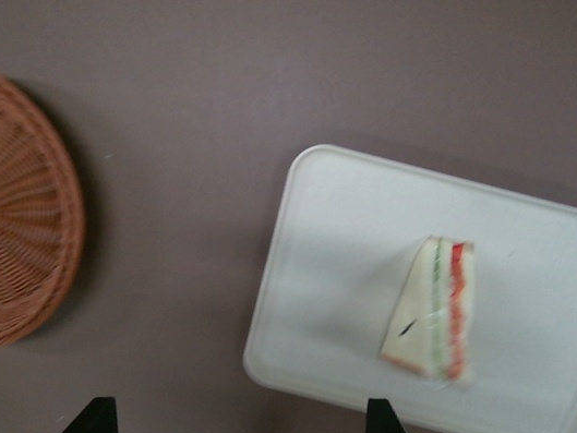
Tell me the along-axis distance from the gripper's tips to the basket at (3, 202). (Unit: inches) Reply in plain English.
Moving straight along its axis, the tool tip reaches the level of the basket at (3, 202) after 11.8 inches.
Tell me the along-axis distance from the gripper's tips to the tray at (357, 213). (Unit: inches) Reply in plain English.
Moving straight along its axis, the tool tip reaches the level of the tray at (357, 213) after 11.2 inches.
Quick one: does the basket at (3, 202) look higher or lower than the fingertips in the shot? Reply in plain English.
In the shot, the basket at (3, 202) appears higher than the fingertips.
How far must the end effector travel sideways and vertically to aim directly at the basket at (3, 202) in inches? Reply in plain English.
For the TCP to aim directly at the basket at (3, 202), the required in-plane correction is 10.8 inches to the left and 2.9 inches up.
